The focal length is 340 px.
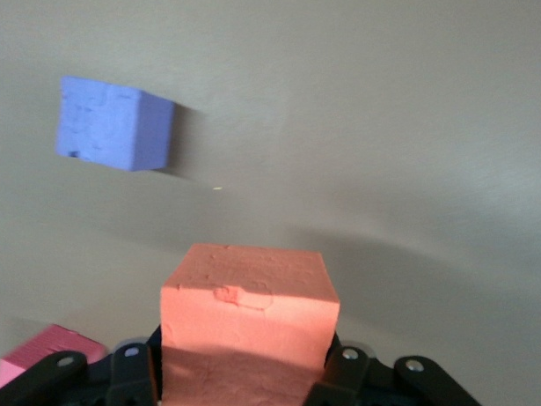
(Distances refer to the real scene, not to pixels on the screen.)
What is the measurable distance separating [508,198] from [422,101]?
102mm

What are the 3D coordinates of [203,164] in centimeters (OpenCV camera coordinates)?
(-5.8, -3.4, 29.7)

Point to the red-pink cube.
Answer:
[39,357]

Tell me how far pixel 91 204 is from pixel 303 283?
263 mm

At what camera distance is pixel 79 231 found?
32.6cm

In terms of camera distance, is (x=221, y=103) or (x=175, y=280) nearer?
(x=175, y=280)

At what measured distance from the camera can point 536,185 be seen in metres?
0.261

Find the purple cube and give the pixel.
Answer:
(113, 122)

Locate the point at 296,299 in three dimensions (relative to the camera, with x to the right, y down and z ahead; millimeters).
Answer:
(9, 34, 118)

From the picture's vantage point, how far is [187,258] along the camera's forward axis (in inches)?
5.74

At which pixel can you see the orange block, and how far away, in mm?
(246, 320), 120 mm

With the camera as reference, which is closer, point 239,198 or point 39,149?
point 239,198

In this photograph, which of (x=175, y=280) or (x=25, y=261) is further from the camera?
(x=25, y=261)

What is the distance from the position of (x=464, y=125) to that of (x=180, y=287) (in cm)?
24.8

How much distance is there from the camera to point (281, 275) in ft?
0.450

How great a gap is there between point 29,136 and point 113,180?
0.092m

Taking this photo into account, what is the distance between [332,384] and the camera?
0.095 meters

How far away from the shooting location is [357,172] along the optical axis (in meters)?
0.279

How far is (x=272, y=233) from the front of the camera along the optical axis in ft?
0.979

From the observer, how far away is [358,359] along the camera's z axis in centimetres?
11.1
